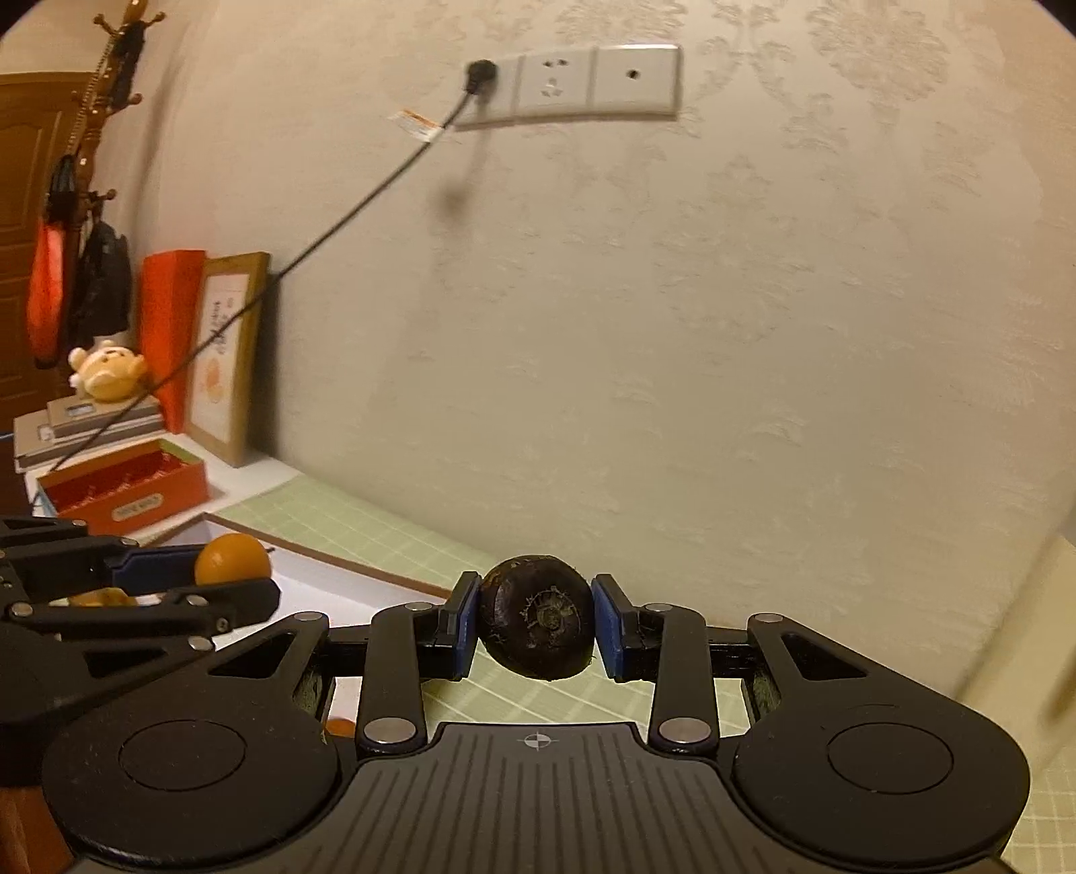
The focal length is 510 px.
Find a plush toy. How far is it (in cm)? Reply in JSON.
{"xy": [109, 371], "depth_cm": 74.1}
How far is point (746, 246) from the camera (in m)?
0.389
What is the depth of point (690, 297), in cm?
42.7
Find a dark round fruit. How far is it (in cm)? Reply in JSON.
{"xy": [536, 608], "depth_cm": 12.5}
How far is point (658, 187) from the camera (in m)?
0.411
